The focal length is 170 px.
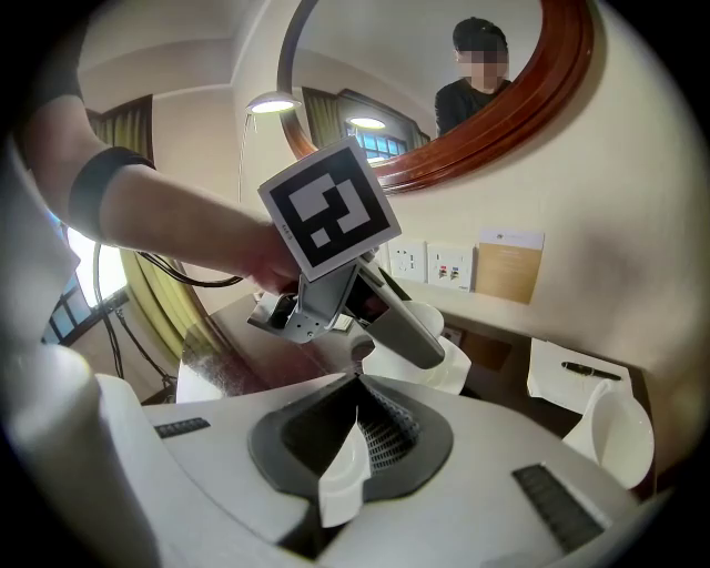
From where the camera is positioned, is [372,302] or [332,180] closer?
[332,180]

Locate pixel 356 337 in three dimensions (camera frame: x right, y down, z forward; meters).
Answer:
(-0.003, 0.101, 0.316)

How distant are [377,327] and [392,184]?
273mm

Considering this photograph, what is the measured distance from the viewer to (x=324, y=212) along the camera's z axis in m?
0.098

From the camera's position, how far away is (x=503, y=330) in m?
0.245

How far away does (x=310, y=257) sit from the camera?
0.342 ft

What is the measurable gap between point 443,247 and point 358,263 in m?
0.240

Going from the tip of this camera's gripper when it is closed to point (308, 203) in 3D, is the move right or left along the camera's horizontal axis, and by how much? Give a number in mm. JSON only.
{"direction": "left", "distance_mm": 24}

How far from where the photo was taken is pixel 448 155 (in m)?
0.192

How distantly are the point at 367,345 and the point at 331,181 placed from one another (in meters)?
0.266

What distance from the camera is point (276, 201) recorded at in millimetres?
94

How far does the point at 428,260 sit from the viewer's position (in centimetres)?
31.6

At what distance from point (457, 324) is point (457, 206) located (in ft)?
0.703

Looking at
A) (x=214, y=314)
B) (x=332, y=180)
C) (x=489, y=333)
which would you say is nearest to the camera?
(x=332, y=180)

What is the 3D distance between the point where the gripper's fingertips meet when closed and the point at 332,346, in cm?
21.3

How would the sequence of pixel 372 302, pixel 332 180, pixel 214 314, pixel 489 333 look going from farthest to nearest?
1. pixel 214 314
2. pixel 489 333
3. pixel 372 302
4. pixel 332 180

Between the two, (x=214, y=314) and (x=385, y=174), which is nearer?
(x=385, y=174)

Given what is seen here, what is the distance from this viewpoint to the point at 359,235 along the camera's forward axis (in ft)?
0.338

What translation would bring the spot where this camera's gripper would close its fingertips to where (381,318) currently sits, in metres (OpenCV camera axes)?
(0.024, -0.028, 0.018)

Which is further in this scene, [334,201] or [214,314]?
[214,314]

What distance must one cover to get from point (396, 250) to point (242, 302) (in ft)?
1.955

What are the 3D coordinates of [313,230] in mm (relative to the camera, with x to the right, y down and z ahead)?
(-28, -35, 100)

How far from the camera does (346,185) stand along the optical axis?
0.096 m

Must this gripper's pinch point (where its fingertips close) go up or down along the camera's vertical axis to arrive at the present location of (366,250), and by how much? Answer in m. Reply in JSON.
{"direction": "up", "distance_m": 0.076}

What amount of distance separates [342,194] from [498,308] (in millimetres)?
321

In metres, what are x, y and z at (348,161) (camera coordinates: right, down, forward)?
(-0.006, -0.079, 0.092)

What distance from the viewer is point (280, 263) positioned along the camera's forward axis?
128 millimetres
